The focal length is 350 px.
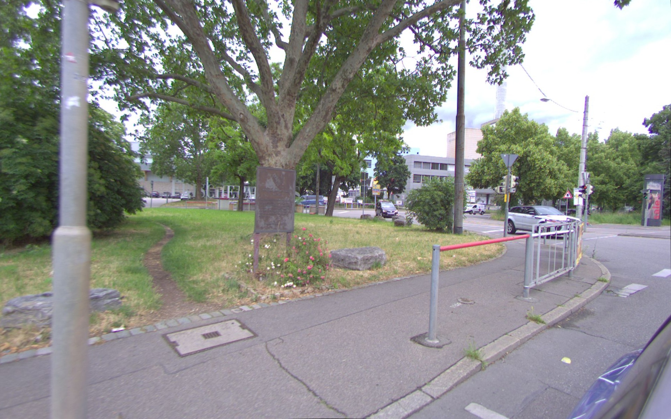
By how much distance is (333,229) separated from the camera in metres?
15.4

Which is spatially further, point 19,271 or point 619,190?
point 619,190

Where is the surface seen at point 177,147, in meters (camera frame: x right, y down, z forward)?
(-24.98, -9.11, 56.44)

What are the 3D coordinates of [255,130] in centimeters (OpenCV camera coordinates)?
(-198, -190, 906)

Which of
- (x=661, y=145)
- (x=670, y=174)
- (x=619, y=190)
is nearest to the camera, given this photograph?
(x=670, y=174)

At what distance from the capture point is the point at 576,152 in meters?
52.3

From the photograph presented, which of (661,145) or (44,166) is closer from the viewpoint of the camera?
(44,166)

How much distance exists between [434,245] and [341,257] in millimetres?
4159

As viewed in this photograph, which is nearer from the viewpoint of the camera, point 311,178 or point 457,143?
point 457,143

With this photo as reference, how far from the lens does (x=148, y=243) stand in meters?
9.40

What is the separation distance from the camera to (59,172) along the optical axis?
906 centimetres

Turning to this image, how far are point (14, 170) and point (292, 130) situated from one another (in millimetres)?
6659

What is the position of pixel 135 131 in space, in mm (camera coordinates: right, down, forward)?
(-7735, -2827, 13709)

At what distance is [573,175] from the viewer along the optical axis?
5222cm

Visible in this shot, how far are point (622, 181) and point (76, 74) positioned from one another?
7450 cm

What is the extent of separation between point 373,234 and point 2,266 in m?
10.6

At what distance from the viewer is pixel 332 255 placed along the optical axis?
22.3 ft

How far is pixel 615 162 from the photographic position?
54694 millimetres

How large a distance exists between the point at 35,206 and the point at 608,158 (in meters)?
69.6

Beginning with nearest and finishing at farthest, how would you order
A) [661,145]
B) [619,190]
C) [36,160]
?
[36,160] → [661,145] → [619,190]

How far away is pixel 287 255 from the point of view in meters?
5.54

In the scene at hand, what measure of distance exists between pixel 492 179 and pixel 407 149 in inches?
760

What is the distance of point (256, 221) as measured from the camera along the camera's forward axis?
18.0ft
